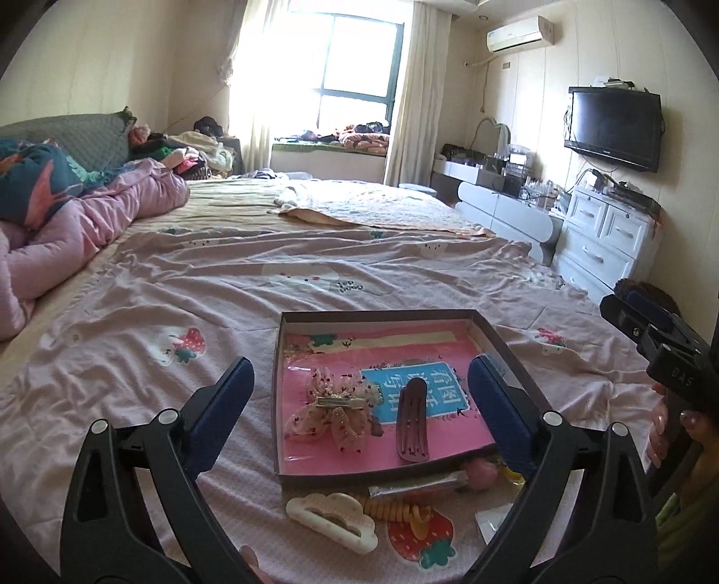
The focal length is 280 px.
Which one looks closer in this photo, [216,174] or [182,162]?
[182,162]

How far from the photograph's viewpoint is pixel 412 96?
2295mm

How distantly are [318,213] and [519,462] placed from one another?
2.802 ft

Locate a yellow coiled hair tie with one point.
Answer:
[398,512]

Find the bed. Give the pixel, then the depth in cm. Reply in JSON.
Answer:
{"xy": [225, 279], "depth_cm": 47.9}

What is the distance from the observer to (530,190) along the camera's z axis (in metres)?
1.75

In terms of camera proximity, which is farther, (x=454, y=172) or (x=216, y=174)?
(x=454, y=172)

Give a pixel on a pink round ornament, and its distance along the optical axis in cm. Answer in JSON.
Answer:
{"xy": [483, 474], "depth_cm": 18.8}

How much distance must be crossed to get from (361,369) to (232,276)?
323 millimetres

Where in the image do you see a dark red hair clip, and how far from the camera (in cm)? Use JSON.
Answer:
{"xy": [411, 425], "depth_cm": 26.2}

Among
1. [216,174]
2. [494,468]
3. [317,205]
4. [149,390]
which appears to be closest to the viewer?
[494,468]

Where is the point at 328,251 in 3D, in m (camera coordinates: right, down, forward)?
(-0.069, -0.080, 0.637)

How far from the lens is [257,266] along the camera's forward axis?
52.9cm

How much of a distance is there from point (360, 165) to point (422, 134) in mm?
749

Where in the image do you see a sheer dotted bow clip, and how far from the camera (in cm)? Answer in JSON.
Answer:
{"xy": [333, 411], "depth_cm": 24.5}

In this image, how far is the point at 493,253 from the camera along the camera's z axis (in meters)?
0.77

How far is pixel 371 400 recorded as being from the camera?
0.28 meters

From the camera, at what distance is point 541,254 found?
138.9cm

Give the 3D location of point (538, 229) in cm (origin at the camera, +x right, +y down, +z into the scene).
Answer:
(109.4, -34.3, 140.8)

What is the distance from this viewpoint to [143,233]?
554 millimetres

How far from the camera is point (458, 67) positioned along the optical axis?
2.24 meters

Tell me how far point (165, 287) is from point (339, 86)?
3231 mm
